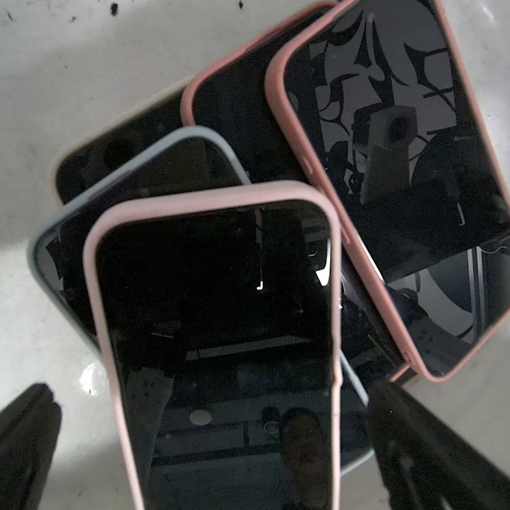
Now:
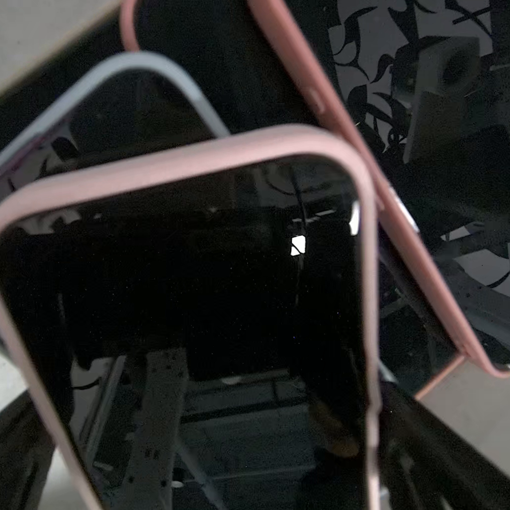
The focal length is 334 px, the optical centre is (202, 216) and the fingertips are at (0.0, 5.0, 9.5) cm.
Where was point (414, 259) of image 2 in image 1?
[370, 282]
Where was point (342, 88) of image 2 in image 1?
[325, 142]
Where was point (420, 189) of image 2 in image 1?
[373, 226]
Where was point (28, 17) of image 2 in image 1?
[100, 80]
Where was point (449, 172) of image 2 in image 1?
[394, 213]
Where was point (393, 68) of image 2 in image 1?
[353, 125]
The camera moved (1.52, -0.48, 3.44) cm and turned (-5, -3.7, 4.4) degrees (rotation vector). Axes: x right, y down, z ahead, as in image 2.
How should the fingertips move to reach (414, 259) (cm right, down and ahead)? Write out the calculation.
Match in image 1: (370, 282)
Lens distortion: small, but non-square pixels can throw off triangulation
Depth ≈ 9.3 cm
Right of the camera = (x - centre x) · depth / focal length = (414 - 202) · 9.3 / 334 = 5.9 cm
Down from the camera = (y - centre y) · depth / focal length = (259 - 216) · 9.3 / 334 = 1.2 cm
Offset = (right, down, depth) - fingertips = (5.9, 1.2, 9.3) - (0.0, 5.0, 9.5) = (5.9, -3.8, -0.2) cm
Would closing now pinch that exact spot? no
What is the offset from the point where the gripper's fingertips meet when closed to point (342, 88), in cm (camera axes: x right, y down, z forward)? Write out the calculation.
Match in image 1: (325, 142)
Lens distortion: small, but non-square pixels can throw off triangulation
Depth ≈ 7.9 cm
Right of the camera = (x - centre x) · depth / focal length = (342 - 202) · 7.9 / 334 = 3.3 cm
Down from the camera = (y - centre y) · depth / focal length = (88 - 216) · 7.9 / 334 = -3.0 cm
Offset = (right, down, depth) - fingertips = (3.3, -3.0, 7.9) - (0.0, 5.0, 9.5) = (3.3, -8.0, -1.6) cm
Would closing now pinch that exact spot? no
